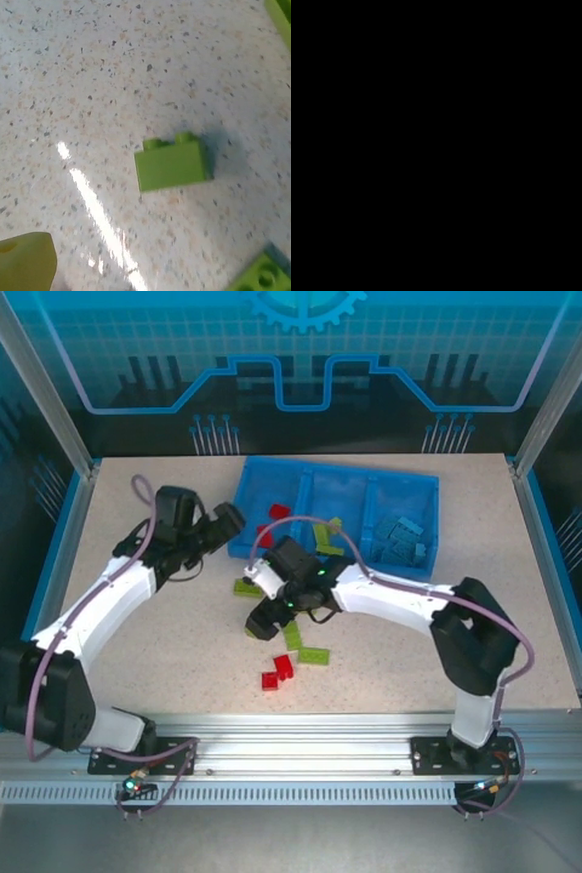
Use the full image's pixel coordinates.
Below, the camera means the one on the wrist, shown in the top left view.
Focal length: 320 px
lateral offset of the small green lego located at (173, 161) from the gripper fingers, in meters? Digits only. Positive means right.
-0.008
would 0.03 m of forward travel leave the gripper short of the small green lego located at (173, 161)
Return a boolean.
True
